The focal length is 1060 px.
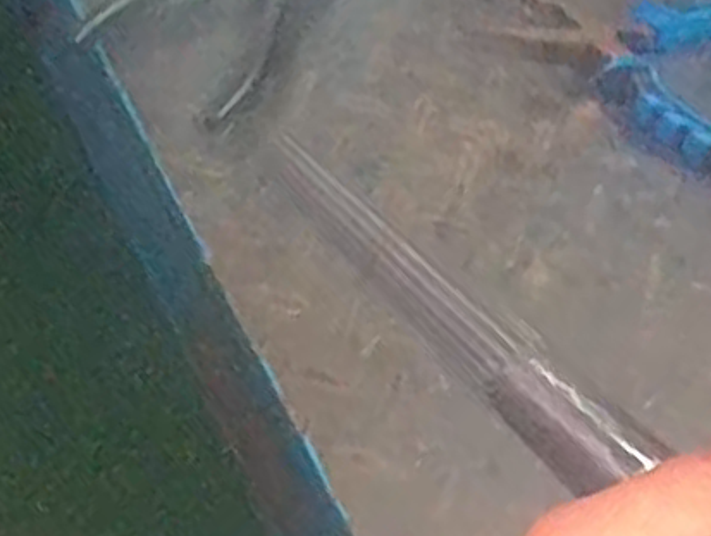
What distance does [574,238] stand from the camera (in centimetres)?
43.3

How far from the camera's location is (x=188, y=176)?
17.84 inches

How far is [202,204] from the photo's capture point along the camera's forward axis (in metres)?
0.45

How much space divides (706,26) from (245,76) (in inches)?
8.19

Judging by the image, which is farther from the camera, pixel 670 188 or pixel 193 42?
pixel 193 42

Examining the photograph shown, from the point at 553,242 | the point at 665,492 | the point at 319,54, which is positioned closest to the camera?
the point at 665,492

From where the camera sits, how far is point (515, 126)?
1.518 feet

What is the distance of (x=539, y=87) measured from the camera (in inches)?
18.49

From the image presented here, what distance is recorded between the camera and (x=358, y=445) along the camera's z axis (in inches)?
15.23

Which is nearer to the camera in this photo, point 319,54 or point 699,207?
point 699,207

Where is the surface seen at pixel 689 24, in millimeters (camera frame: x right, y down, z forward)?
(149, -108, 480)

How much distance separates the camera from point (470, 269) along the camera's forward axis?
427 millimetres

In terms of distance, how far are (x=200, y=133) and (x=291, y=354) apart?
4.76 inches

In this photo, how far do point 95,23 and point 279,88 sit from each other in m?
0.09

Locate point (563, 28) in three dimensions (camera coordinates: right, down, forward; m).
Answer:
(0.092, -0.106, 0.476)

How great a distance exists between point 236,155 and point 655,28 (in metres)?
0.19

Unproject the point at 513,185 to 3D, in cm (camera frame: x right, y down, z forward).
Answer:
(6.7, -3.5, 44.9)

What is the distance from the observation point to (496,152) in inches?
18.01

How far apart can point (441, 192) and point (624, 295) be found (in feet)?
0.28

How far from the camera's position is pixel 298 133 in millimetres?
460

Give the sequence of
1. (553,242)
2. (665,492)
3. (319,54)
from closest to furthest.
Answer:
(665,492), (553,242), (319,54)

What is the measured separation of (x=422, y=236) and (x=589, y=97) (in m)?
0.10

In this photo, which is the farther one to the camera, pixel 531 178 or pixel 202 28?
pixel 202 28
